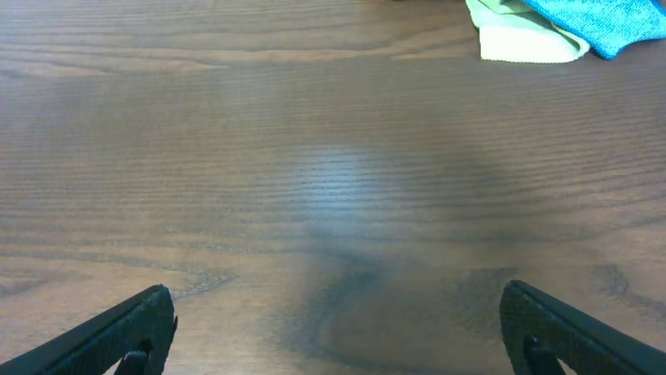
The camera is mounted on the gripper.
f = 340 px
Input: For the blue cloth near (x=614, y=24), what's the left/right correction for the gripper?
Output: Right 0.212 meters.
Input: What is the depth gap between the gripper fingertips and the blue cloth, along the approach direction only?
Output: 0.209 meters.
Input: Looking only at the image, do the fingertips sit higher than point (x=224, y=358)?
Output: Yes.
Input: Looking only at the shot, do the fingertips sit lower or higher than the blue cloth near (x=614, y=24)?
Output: Lower.
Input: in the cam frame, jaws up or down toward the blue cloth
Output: Up.
